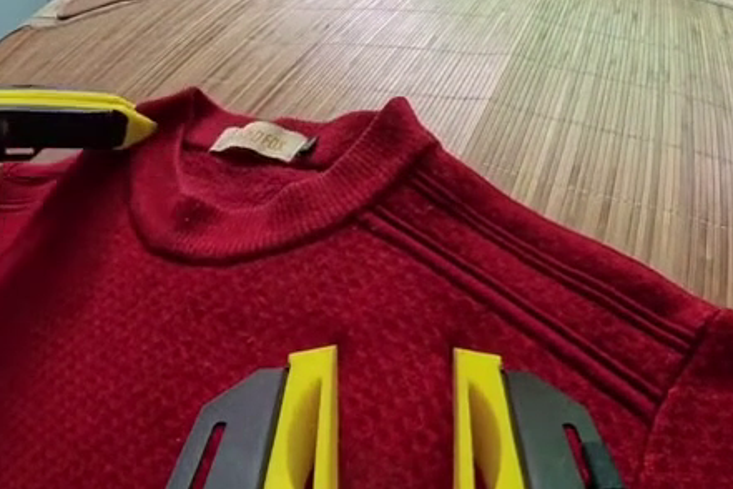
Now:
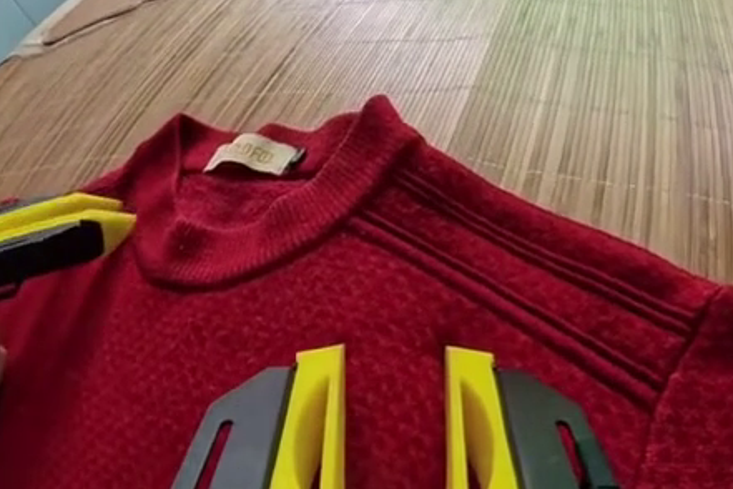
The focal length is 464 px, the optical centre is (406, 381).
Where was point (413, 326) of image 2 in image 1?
[420, 324]
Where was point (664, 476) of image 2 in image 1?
[660, 484]
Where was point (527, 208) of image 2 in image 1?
[536, 218]
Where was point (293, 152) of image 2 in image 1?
[304, 140]
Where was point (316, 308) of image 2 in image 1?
[322, 295]
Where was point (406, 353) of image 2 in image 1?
[413, 350]
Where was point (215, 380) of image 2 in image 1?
[211, 356]
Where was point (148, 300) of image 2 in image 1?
[145, 268]
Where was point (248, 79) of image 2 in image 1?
[265, 69]
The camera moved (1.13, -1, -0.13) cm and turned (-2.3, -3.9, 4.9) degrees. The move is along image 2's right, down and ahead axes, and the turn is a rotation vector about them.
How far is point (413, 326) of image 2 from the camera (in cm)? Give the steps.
Match in image 1: (420, 324)
Lens distortion: small
Corrected for the turn = (420, 324) rotated by (2.3, 3.9, -4.9) degrees = (446, 302)
Parallax in x = 446 - 413 = 33 px
Pixels from centre = 446 - 406 = 40 px
Depth = (focal length * move right - pixels from centre * move ahead) / parallax = (464 * 1.13 - 40 * (-0.13)) / 33 = (524.32 - (-5.2)) / 33 = 529.52 / 33 = 16.0 cm
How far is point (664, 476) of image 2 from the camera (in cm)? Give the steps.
Match in image 1: (660, 484)
Lens distortion: too large to triangulate
Depth by eye ≈ 12.7 cm
